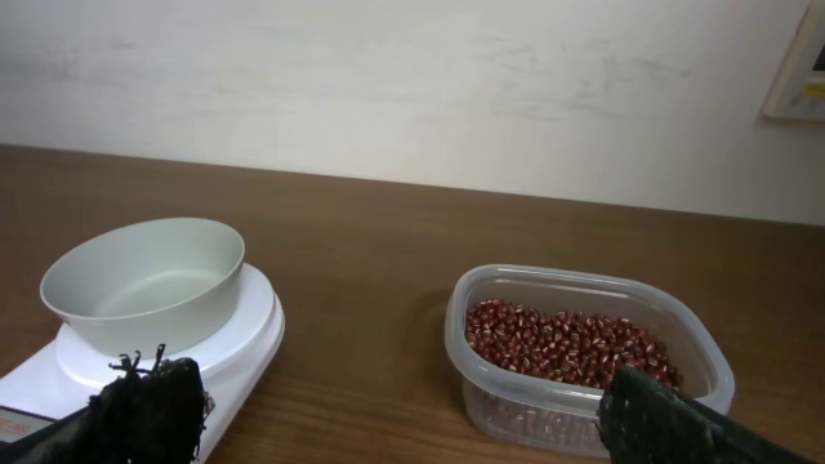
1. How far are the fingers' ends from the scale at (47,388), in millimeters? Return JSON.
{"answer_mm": 291}
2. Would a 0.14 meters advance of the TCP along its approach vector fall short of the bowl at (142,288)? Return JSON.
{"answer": true}
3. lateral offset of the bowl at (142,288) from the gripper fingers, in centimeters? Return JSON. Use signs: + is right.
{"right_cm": -21}
